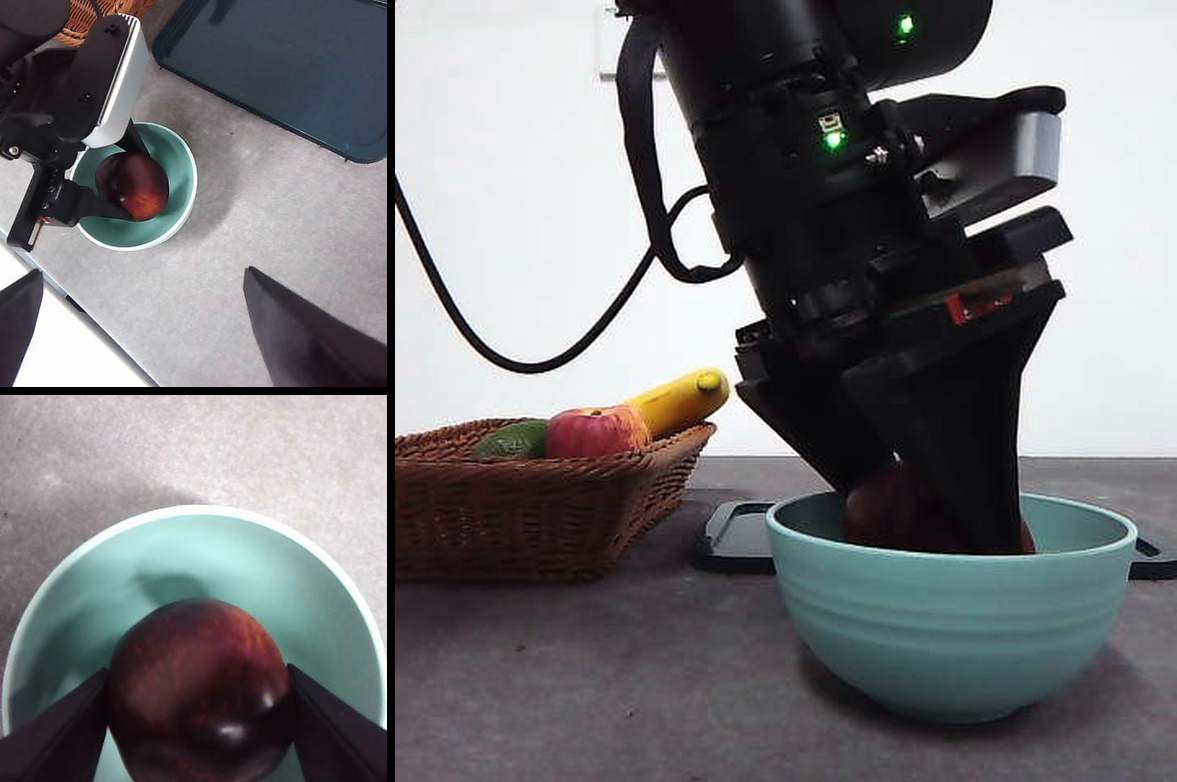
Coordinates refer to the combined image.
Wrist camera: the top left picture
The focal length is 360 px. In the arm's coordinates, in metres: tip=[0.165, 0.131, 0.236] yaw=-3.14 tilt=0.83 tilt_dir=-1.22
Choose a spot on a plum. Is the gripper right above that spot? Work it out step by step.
Plum: at (135, 184)
Where the gripper would land: (228, 319)
Offset right in the image ≈ -0.052 m
Offset up in the image ≈ 0.095 m
Image right, in the arm's axes = (cos(yaw), sin(yaw)) = (cos(-3.14), sin(-3.14)) = (-1.000, -0.002)
Image up, in the arm's axes = (-sin(yaw), cos(yaw)) = (0.002, -1.000)
Move = offset right × image right + offset up × image up = -0.052 × (-1.000, -0.002) + 0.095 × (0.002, -1.000) = (0.052, -0.095) m
Target = tip + move = (0.165, 0.131) + (0.052, -0.095) = (0.217, 0.036) m
Length of the move = √(0.052² + (-0.095)²) = 0.108 m
Lined up (within 0.02 m)? 0.108 ≥ 0.02, so no
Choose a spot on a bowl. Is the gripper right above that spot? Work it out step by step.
Bowl: at (184, 206)
Where the gripper would land: (228, 319)
Offset right in the image ≈ -0.026 m
Offset up in the image ≈ 0.094 m
Image right, in the arm's axes = (cos(yaw), sin(yaw)) = (cos(-3.14), sin(-3.14)) = (-1.000, -0.002)
Image up, in the arm's axes = (-sin(yaw), cos(yaw)) = (0.002, -1.000)
Move = offset right × image right + offset up × image up = -0.026 × (-1.000, -0.002) + 0.094 × (0.002, -1.000) = (0.026, -0.094) m
Target = tip + move = (0.165, 0.131) + (0.026, -0.094) = (0.191, 0.037) m
Length of the move = √(0.026² + (-0.094)²) = 0.098 m
Lined up (within 0.02 m)? 0.098 ≥ 0.02, so no
